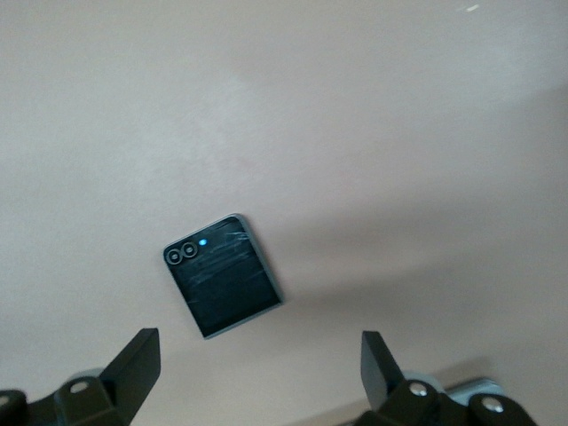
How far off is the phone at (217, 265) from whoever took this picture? around 28.8 cm
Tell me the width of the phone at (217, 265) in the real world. around 7.6 cm
